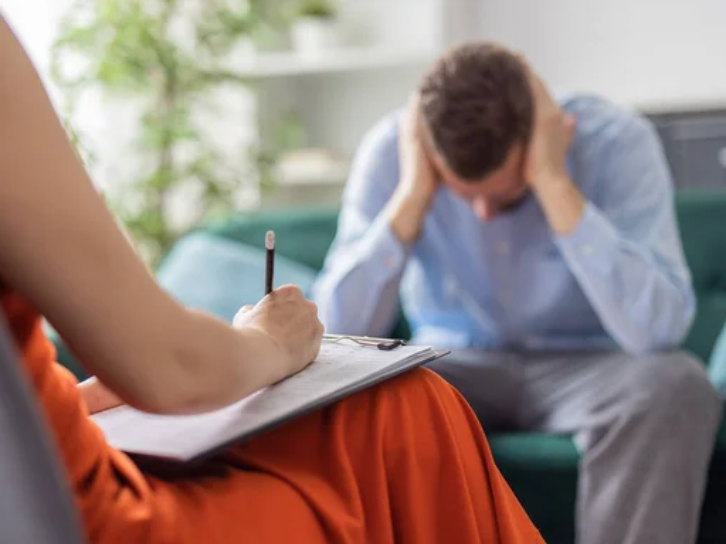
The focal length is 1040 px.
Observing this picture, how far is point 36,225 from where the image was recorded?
657 mm

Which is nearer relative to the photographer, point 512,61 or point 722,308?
point 512,61

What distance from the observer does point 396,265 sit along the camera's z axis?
1829 millimetres

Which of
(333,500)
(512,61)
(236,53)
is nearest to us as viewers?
(333,500)

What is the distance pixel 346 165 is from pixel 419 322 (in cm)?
151

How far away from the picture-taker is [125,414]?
37.6 inches

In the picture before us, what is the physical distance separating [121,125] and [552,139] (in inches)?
66.3

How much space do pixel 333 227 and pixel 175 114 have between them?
829mm

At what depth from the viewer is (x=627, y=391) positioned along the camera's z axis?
1556mm

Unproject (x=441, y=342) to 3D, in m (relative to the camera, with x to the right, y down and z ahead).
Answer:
(0.15, 0.13, 1.93)

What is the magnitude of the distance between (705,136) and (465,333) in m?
1.73

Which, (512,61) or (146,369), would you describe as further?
(512,61)

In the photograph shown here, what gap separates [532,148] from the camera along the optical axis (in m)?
1.73

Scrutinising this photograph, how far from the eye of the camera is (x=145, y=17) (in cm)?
283

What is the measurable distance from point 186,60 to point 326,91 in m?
0.87

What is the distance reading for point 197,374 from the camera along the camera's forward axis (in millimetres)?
766

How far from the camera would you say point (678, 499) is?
4.64ft

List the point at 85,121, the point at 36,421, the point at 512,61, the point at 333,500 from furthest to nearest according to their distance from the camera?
the point at 85,121, the point at 512,61, the point at 333,500, the point at 36,421

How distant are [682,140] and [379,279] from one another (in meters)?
1.85

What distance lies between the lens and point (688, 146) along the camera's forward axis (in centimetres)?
332

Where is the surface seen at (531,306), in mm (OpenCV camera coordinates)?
(300, 62, 1863)

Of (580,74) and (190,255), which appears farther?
(580,74)

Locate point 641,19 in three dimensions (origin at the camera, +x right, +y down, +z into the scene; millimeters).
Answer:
(932, -847, 3496)
